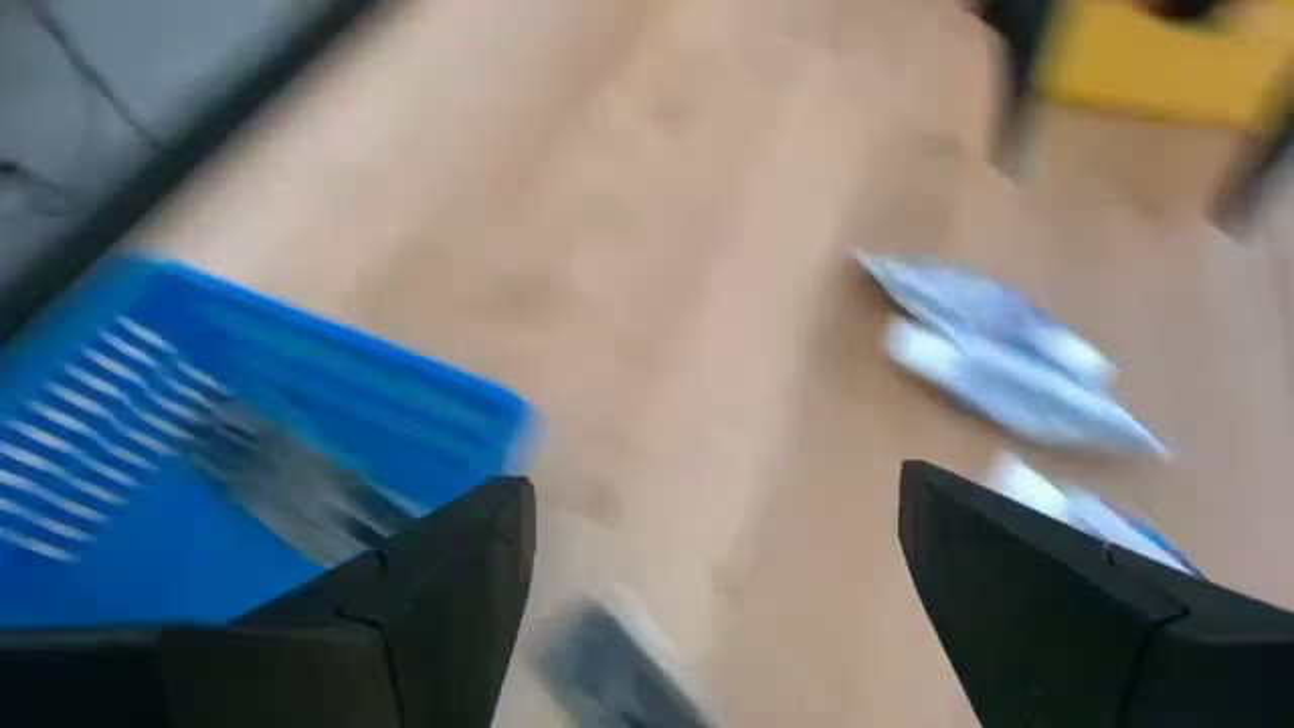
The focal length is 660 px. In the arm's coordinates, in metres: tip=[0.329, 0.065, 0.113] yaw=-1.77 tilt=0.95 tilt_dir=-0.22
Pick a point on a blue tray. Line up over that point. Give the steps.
Blue tray: at (168, 557)
Where the gripper would land: (678, 641)
Gap right in the picture ~ -0.174 m
Gap up in the picture ~ 0.028 m
Picture right, in the arm's axes = (cos(yaw), sin(yaw)) = (cos(-1.77), sin(-1.77)) = (-0.198, -0.980)
Picture up, in the arm's axes = (-sin(yaw), cos(yaw)) = (0.980, -0.198)
Move = gap right * picture right + gap up * picture up = -0.174 * (-0.198, -0.980) + 0.028 * (0.980, -0.198) = (0.062, 0.165) m
New position = tip + move = (0.329, 0.065) + (0.062, 0.165) = (0.391, 0.230) m
Distance to move = sqrt(0.062**2 + 0.165**2) = 0.176 m
Lined up before the move (within 0.02 m)? 0.176 >= 0.02, so no
